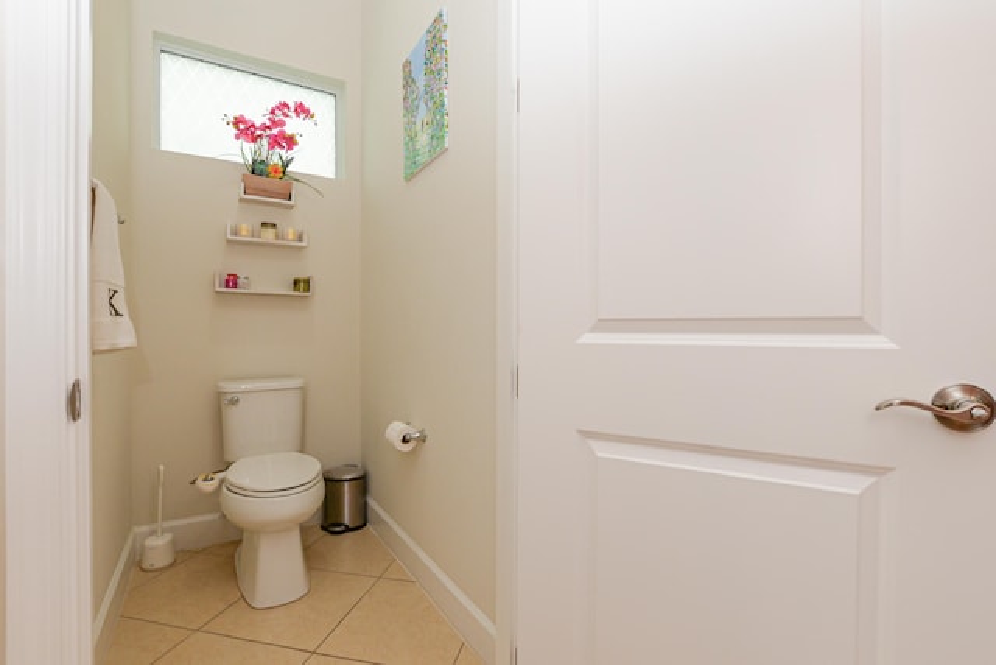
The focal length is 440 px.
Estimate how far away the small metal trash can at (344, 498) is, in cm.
221.7
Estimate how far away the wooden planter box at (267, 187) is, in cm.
214.4
